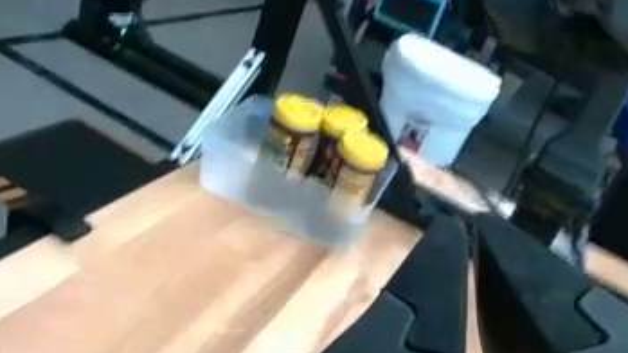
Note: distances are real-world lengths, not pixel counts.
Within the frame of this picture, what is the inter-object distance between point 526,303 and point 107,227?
1.628 ft

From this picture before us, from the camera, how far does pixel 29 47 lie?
2472 millimetres

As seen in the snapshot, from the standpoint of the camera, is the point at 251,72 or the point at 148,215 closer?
the point at 148,215

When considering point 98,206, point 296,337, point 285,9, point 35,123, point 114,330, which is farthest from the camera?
point 35,123

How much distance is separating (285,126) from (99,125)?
172.9cm

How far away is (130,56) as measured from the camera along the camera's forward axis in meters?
0.781

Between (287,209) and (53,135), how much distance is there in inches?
62.09

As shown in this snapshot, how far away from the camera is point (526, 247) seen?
0.284ft

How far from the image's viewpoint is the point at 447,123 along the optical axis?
2.146 meters

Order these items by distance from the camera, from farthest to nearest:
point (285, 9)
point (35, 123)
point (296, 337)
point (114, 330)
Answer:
1. point (35, 123)
2. point (285, 9)
3. point (296, 337)
4. point (114, 330)

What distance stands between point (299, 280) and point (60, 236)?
0.196 m

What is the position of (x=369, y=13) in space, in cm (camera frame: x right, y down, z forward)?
(25.4, -73.4, 258.2)

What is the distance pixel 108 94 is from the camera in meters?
2.343

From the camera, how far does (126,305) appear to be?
0.463 m

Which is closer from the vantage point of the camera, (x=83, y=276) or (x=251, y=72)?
(x=83, y=276)

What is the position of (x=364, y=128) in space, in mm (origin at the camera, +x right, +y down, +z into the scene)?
(52, -48, 586)

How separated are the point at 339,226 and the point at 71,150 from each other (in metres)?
1.555

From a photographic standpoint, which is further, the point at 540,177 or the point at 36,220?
the point at 540,177

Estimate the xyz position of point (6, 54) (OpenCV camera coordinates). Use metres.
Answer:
(-1.152, -0.466, 2.372)

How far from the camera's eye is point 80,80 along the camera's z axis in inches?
93.43

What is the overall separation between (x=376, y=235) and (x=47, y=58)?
7.151 ft

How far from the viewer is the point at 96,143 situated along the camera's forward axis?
1.986m

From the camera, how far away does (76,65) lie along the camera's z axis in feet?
8.082
